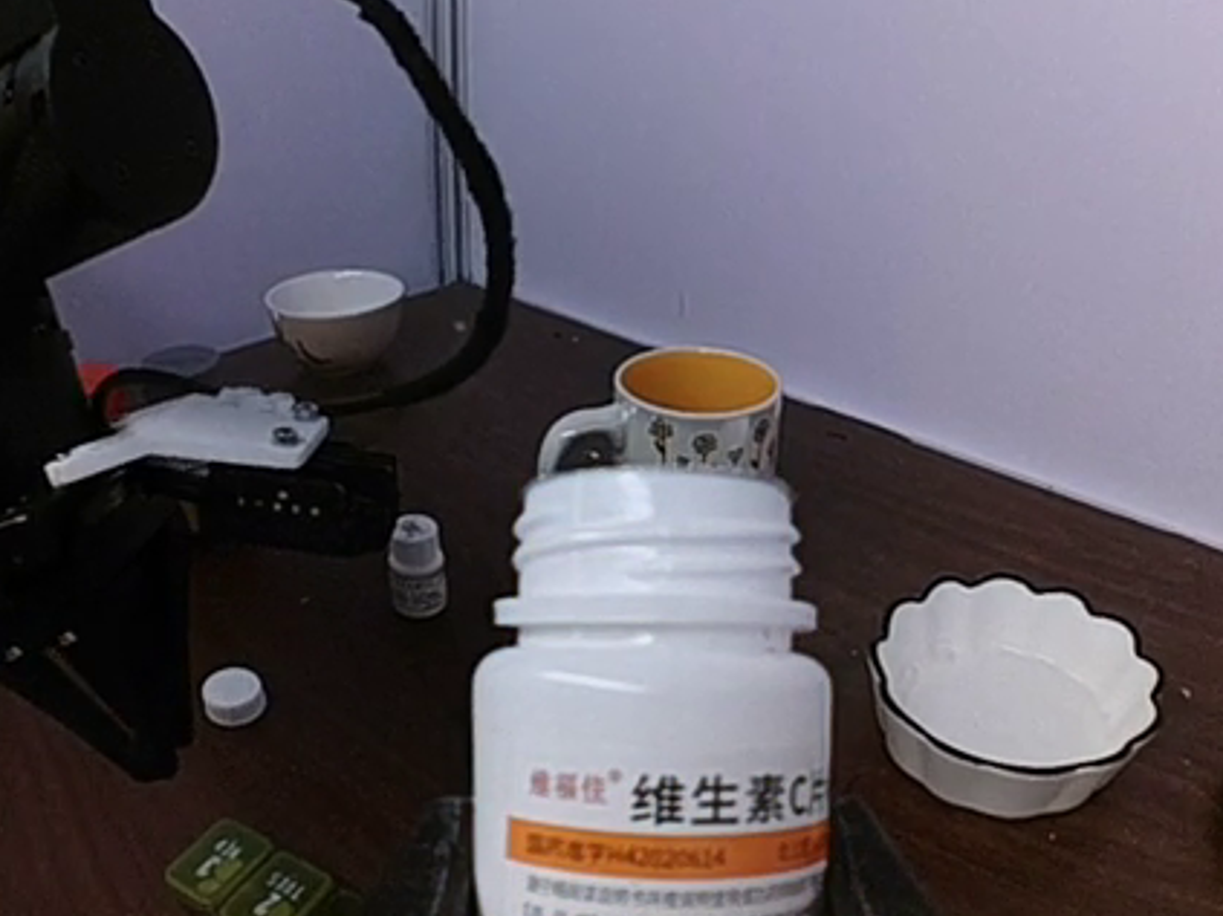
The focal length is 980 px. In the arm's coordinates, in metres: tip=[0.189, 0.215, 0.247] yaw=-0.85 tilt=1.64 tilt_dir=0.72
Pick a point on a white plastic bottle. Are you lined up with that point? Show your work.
White plastic bottle: at (657, 718)
Going straight down, the gripper lands at: (656, 854)
Gap right in the picture: about 0.000 m
Gap up in the picture: about -0.008 m, after correcting for the viewing angle (in raw pixels, the point is above the landing spot)
Picture right, in the arm's axes = (cos(yaw), sin(yaw)) = (cos(-0.85), sin(-0.85)) = (0.660, -0.751)
Picture up, in the arm's axes = (-sin(yaw), cos(yaw)) = (0.751, 0.660)
Move = gap right * picture right + gap up * picture up = 0.000 * (0.660, -0.751) + (-0.008) * (0.751, 0.660) = (-0.006, -0.005) m
Goal = tip + move = (0.189, 0.215) + (-0.006, -0.005) = (0.183, 0.210) m
Distance to move = sqrt((-0.006)^2 + (-0.005)^2) = 0.008 m
Lined up (within 0.02 m)? 0.008 < 0.02, so yes
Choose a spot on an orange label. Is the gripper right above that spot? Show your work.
Orange label: at (553, 848)
Going straight down, the gripper lands at: (656, 854)
Gap right in the picture: about -0.009 m
Gap up in the picture: about -0.013 m
Picture right, in the arm's axes = (cos(yaw), sin(yaw)) = (cos(-0.85), sin(-0.85)) = (0.660, -0.751)
Picture up, in the arm's axes = (-sin(yaw), cos(yaw)) = (0.751, 0.660)
Move = gap right * picture right + gap up * picture up = -0.009 * (0.660, -0.751) + (-0.013) * (0.751, 0.660) = (-0.016, -0.002) m
Goal = tip + move = (0.189, 0.215) + (-0.016, -0.002) = (0.173, 0.213) m
Distance to move = sqrt((-0.016)^2 + (-0.002)^2) = 0.016 m
Lined up (within 0.02 m)? 0.016 < 0.02, so yes
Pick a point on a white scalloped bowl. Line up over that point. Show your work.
White scalloped bowl: at (1016, 694)
Going straight down, the gripper lands at: (656, 854)
Gap right in the picture: about 0.182 m
Gap up in the picture: about 0.280 m
Picture right, in the arm's axes = (cos(yaw), sin(yaw)) = (cos(-0.85), sin(-0.85)) = (0.660, -0.751)
Picture up, in the arm's axes = (-sin(yaw), cos(yaw)) = (0.751, 0.660)
Move = gap right * picture right + gap up * picture up = 0.182 * (0.660, -0.751) + 0.280 * (0.751, 0.660) = (0.330, 0.048) m
Goal = tip + move = (0.189, 0.215) + (0.330, 0.048) = (0.519, 0.263) m
Distance to move = sqrt(0.330^2 + 0.048^2) = 0.333 m
Lined up to begin with (within 0.02 m)? 0.333 >= 0.02, so no
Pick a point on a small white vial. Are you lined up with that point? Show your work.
Small white vial: at (417, 567)
Going straight down, the gripper lands at: (656, 854)
Gap right in the picture: about -0.117 m
Gap up in the picture: about 0.350 m
Picture right, in the arm's axes = (cos(yaw), sin(yaw)) = (cos(-0.85), sin(-0.85)) = (0.660, -0.751)
Picture up, in the arm's axes = (-sin(yaw), cos(yaw)) = (0.751, 0.660)
Move = gap right * picture right + gap up * picture up = -0.117 * (0.660, -0.751) + 0.350 * (0.751, 0.660) = (0.186, 0.319) m
Goal = tip + move = (0.189, 0.215) + (0.186, 0.319) = (0.375, 0.534) m
Distance to move = sqrt(0.186^2 + 0.319^2) = 0.369 m
Lined up (within 0.02 m)? 0.369 >= 0.02, so no
